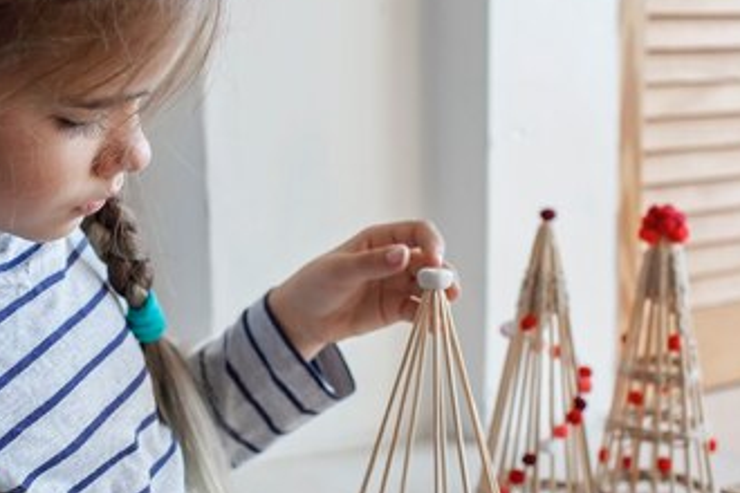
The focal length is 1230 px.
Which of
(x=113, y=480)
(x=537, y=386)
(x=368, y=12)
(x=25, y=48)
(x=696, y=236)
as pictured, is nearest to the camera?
(x=25, y=48)

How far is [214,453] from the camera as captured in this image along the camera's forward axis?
2.90 ft

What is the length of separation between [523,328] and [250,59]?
0.33 m

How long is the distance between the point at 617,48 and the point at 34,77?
737mm

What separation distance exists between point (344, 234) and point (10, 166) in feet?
1.70

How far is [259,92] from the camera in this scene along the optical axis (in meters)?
1.06

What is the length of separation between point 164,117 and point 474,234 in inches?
12.3

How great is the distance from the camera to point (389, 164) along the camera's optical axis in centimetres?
115

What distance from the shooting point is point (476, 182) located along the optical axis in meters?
1.14

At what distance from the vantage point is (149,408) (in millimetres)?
844

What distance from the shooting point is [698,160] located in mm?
1363

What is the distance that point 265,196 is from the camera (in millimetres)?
1073

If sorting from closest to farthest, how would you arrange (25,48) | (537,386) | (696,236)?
(25,48) → (537,386) → (696,236)

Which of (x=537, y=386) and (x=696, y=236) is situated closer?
(x=537, y=386)

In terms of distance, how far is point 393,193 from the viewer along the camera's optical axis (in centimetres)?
116

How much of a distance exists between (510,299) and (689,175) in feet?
1.03

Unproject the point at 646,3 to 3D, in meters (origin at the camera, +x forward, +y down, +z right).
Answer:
(1.28, -0.24, 0.28)

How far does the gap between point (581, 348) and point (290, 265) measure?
12.9 inches

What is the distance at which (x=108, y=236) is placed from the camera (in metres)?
0.85

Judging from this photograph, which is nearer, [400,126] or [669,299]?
[669,299]

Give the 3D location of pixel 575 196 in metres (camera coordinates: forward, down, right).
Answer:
(1.21, -0.05, 0.20)

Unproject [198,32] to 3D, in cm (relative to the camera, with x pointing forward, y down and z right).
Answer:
(69, -12, -10)
